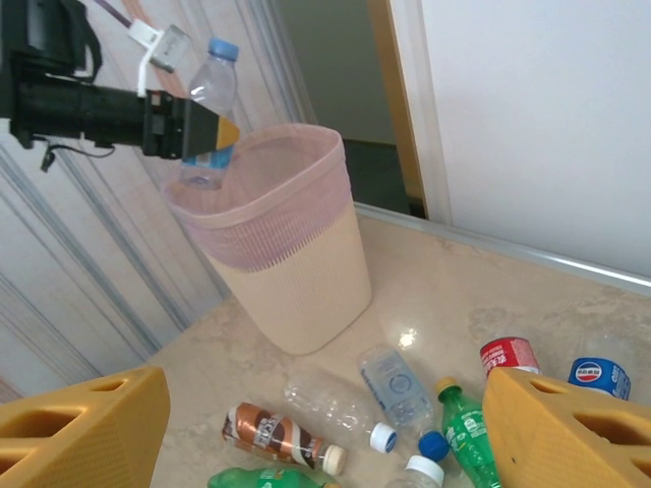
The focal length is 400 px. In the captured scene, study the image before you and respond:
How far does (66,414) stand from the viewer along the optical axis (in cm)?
7.2

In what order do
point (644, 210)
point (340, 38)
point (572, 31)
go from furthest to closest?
1. point (340, 38)
2. point (644, 210)
3. point (572, 31)

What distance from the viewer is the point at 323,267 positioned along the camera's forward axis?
0.58 metres

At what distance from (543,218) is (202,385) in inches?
26.52

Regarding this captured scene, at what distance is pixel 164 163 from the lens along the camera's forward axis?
76.6 cm

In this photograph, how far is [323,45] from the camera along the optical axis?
289.9 centimetres

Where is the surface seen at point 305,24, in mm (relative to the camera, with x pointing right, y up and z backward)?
(-127, 1586, -2914)

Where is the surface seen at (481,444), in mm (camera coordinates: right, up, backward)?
(167, -213, -418)

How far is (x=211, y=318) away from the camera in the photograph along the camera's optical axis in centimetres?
81.7

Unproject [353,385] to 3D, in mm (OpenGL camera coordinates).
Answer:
(45, -212, -587)

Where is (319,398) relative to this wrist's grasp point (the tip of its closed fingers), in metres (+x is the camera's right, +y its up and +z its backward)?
(-0.005, -0.175, -0.440)

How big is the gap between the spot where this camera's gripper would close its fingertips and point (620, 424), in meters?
0.06

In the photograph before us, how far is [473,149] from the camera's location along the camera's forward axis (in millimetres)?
758

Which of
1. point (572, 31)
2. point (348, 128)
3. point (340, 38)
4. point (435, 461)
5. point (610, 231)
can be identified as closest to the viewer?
point (435, 461)

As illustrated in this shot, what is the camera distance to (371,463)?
0.49m

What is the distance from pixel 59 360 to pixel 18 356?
0.209 ft

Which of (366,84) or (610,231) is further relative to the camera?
(366,84)

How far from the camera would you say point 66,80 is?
0.38 meters

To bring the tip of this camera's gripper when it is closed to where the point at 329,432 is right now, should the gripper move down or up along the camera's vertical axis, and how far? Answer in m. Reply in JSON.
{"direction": "down", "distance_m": 0.210}

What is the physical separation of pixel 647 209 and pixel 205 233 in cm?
63.6

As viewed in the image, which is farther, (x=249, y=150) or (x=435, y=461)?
(x=249, y=150)

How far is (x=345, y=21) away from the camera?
2634mm

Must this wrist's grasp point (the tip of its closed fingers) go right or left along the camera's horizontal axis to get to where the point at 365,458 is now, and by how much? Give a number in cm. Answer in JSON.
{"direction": "right", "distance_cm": 5.3}

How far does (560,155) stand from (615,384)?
366mm

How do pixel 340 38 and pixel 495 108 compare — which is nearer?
pixel 495 108

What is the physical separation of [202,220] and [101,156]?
0.34 m

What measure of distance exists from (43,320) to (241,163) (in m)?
0.45
